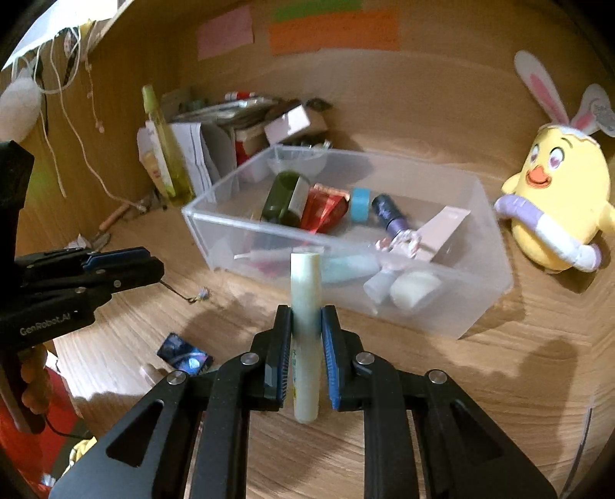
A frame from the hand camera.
distance camera to the point at <439, 130> (centimetres)	26.8
3D dist the point at <127, 298> to the point at <492, 319> (centimetres)	38.8
farther of the point at <127, 298> and the point at <314, 136>	point at <314, 136>
the point at <355, 250> distance from lens (centimetres)	13.9
the point at <169, 177> distance from viewpoint (centimetres)	33.1
measured depth of the point at <492, 319> (centimetres)	15.9
the point at <169, 177> ↔ the point at <439, 130> distance (centimetres)	42.6
camera range to the point at <290, 248> (centimetres)	16.6
